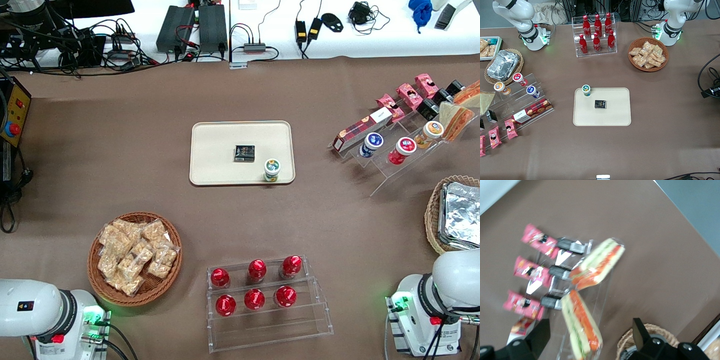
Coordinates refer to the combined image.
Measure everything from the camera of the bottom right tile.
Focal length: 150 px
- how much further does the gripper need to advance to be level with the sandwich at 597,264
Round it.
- approx. 13 cm
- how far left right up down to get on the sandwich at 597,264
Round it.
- right 0 cm, up 5 cm
